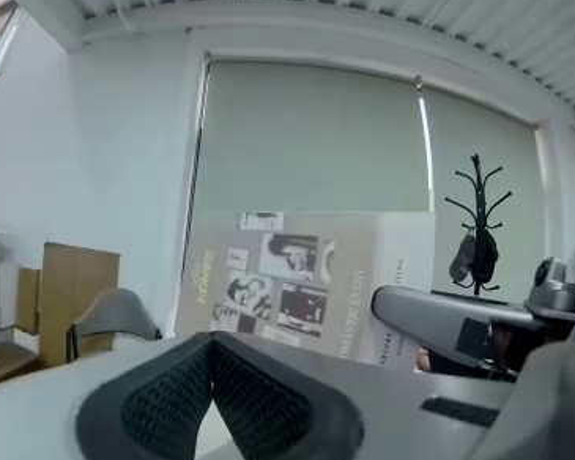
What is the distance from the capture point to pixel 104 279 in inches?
46.81

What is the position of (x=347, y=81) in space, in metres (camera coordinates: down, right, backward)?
(-1.153, 0.529, -1.756)

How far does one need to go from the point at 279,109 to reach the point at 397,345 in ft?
5.843

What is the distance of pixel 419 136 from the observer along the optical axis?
6.038 ft

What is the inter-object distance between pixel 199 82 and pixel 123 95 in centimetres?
57.2

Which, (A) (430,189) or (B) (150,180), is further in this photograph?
(A) (430,189)

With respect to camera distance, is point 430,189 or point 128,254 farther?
point 430,189

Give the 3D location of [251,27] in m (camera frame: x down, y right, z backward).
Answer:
(-1.523, -0.171, -1.458)

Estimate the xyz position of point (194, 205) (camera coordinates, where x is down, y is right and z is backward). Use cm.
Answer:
(-16.7, -62.4, -152.2)

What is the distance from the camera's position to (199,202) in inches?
60.23

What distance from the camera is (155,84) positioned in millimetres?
1322

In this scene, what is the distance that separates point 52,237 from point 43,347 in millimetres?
835

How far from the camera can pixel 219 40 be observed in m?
1.419

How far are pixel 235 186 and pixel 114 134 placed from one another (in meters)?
0.944

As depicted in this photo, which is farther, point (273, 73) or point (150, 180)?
point (273, 73)

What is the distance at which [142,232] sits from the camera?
127.4cm

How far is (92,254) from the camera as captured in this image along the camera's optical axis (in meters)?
1.175

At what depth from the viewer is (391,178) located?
177.5cm

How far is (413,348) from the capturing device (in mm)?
144

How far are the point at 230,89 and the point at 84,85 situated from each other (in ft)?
3.931

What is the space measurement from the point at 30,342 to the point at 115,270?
0.954 metres
